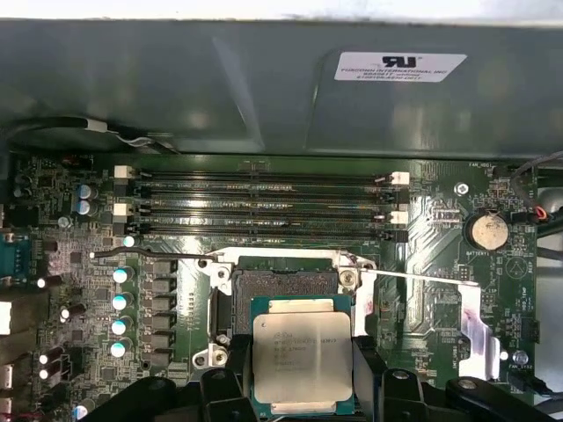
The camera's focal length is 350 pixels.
A string stretched from the point at <328, 381> to the point at <148, 105> would measure five inches.
The distance from the camera to the point at <282, 224> exceeds that to the point at <166, 102> by three inches.
The Euclidean distance from the point at <166, 102> to the point at <210, 305> measures five inches.
The distance from the point at <282, 224> to the point at <361, 53> is five inches.
The point at <282, 104> has a depth from the camera of five inches.
The point at <361, 53> has a depth from the camera of three inches.
In camera coordinates, the point at <328, 381> has a depth of six inches.
